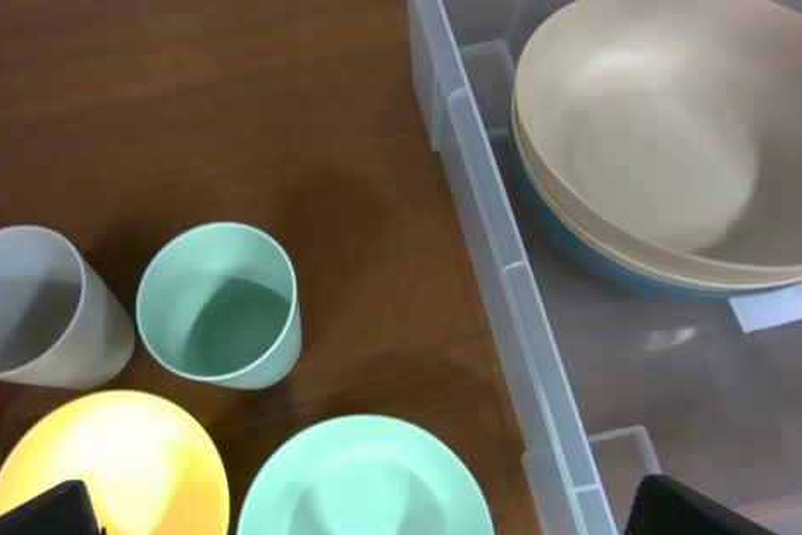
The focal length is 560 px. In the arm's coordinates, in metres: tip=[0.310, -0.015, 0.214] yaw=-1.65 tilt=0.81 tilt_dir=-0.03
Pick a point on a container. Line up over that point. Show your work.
Container: at (622, 360)
Where the gripper would land: (387, 513)
Gap right in the image: about 0.139 m
Gap up in the image: about 0.087 m
Image right, in the arm's axes = (cos(yaw), sin(yaw)) = (cos(-1.65), sin(-1.65)) = (-0.079, -0.997)
Image up, in the arm's axes = (-sin(yaw), cos(yaw)) = (0.997, -0.079)
Move = gap right * image right + gap up * image up = 0.139 * (-0.079, -0.997) + 0.087 * (0.997, -0.079) = (0.076, -0.145) m
Goal = tip + move = (0.310, -0.015) + (0.076, -0.145) = (0.386, -0.160) m
Distance to move = sqrt(0.076^2 + (-0.145)^2) = 0.164 m
Lined up already (within 0.02 m)? 0.164 >= 0.02, so no
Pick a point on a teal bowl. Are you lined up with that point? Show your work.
Teal bowl: at (365, 532)
Where the gripper would land: (387, 513)
Gap right in the image: about -0.011 m
Gap up in the image: about -0.009 m
Image right, in the arm's axes = (cos(yaw), sin(yaw)) = (cos(-1.65), sin(-1.65)) = (-0.079, -0.997)
Image up, in the arm's axes = (-sin(yaw), cos(yaw)) = (0.997, -0.079)
Move = gap right * image right + gap up * image up = -0.011 * (-0.079, -0.997) + (-0.009) * (0.997, -0.079) = (-0.008, 0.012) m
Goal = tip + move = (0.310, -0.015) + (-0.008, 0.012) = (0.302, -0.003) m
Distance to move = sqrt((-0.008)^2 + 0.012^2) = 0.014 m
Lined up (within 0.02 m)? 0.014 < 0.02, so yes
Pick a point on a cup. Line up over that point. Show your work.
Cup: at (30, 320)
Where the gripper would land: (387, 513)
Gap right in the image: about -0.206 m
Gap up in the image: about 0.103 m
Image right, in the arm's axes = (cos(yaw), sin(yaw)) = (cos(-1.65), sin(-1.65)) = (-0.079, -0.997)
Image up, in the arm's axes = (-sin(yaw), cos(yaw)) = (0.997, -0.079)
Move = gap right * image right + gap up * image up = -0.206 * (-0.079, -0.997) + 0.103 * (0.997, -0.079) = (0.119, 0.197) m
Goal = tip + move = (0.310, -0.015) + (0.119, 0.197) = (0.429, 0.182) m
Distance to move = sqrt(0.119^2 + 0.197^2) = 0.230 m
Lined up already (within 0.02 m)? 0.230 >= 0.02, so no
